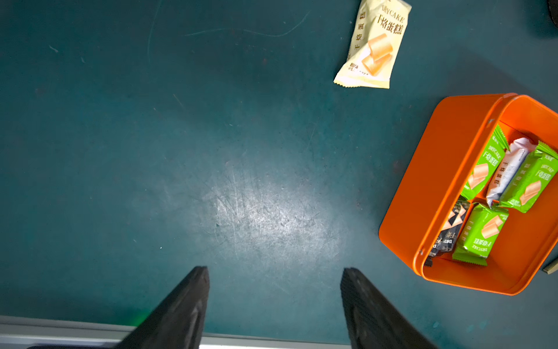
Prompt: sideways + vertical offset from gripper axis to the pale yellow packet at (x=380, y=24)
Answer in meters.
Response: 0.089 meters right / 0.116 meters up.

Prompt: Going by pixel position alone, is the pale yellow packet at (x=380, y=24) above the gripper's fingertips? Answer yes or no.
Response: Yes.

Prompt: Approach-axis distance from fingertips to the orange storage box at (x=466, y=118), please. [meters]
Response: 0.125 meters.

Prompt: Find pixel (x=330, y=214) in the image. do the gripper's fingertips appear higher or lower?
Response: Lower.

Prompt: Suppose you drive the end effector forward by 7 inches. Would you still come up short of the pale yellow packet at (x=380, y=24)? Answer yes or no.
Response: No.

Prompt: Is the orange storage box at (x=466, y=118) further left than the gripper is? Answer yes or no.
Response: No.

